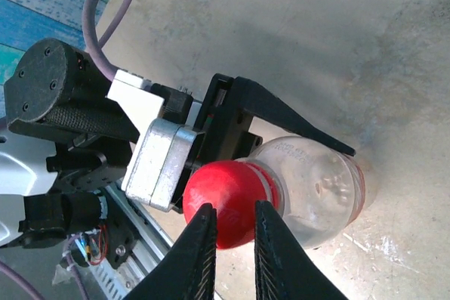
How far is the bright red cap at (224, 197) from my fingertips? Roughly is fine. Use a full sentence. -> Measured at the fingertips, my distance to the bright red cap at (224, 197) is 8 millimeters.
